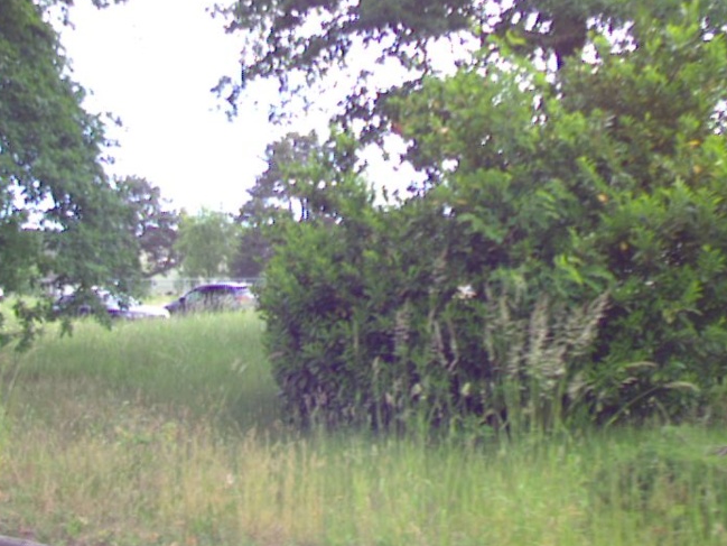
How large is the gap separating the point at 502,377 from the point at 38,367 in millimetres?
7929

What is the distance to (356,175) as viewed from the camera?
32.5 feet

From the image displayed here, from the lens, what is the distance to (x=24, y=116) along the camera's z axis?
13.1 meters

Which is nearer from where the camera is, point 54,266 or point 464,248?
point 464,248

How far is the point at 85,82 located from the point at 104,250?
272 cm

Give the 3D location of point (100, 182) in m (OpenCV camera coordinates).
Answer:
(-3.60, -1.19, 14.96)

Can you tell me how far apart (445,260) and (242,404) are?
3471 millimetres

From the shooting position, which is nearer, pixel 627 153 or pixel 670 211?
pixel 670 211

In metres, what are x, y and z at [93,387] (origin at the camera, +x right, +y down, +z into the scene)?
(-3.58, 1.47, 14.47)

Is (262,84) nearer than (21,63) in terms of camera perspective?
No

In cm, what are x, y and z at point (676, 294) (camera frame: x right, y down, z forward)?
(250, 17, 933)

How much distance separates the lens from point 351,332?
992 centimetres

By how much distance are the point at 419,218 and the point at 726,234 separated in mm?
2554

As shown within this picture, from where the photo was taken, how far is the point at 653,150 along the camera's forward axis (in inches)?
396

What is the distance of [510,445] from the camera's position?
9.27m

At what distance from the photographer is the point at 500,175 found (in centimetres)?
936

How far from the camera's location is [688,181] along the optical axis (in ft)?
32.2

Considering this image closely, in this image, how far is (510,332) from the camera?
945cm

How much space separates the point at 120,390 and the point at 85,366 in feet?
4.49

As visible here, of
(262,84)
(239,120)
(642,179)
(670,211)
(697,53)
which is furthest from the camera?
(239,120)

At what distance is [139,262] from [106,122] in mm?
1919

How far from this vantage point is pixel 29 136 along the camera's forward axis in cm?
1316

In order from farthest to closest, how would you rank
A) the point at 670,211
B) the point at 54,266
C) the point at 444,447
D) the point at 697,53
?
the point at 54,266 → the point at 697,53 → the point at 670,211 → the point at 444,447
